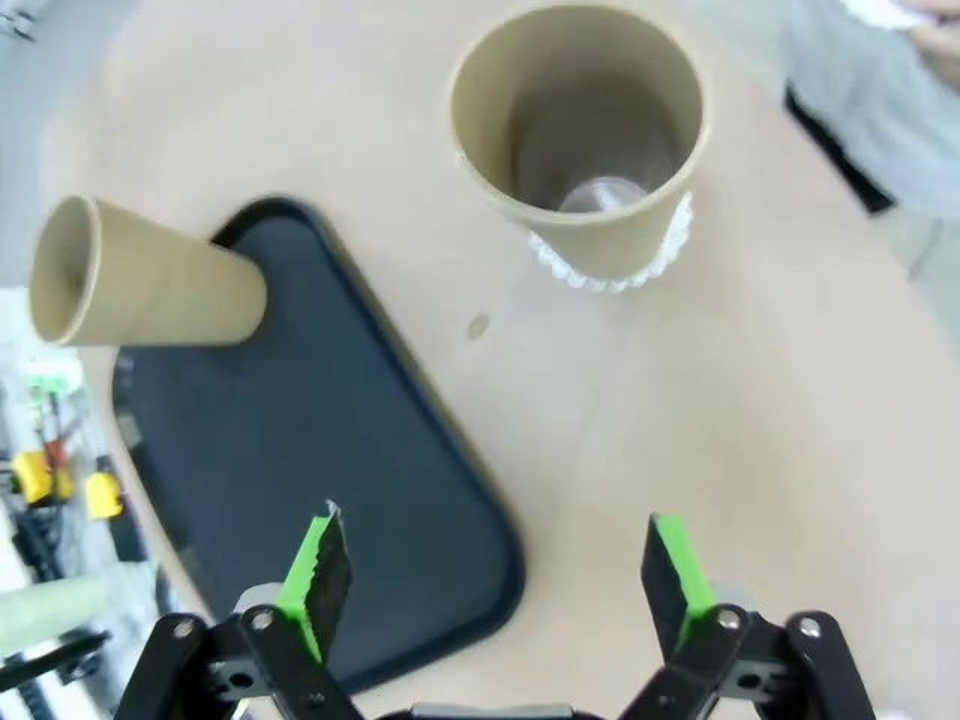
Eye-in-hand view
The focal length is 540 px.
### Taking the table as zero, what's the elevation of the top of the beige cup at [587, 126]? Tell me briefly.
It reaches 0.161 m.

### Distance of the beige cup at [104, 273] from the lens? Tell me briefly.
Roughly 0.215 m from the viewpoint.

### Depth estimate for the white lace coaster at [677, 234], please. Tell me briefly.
It's 0.290 m away.

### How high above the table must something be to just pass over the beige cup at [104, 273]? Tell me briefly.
It reaches 0.161 m.

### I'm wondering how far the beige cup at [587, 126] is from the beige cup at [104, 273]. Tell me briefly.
Looks like 0.242 m.

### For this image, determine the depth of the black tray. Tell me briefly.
Around 0.372 m.

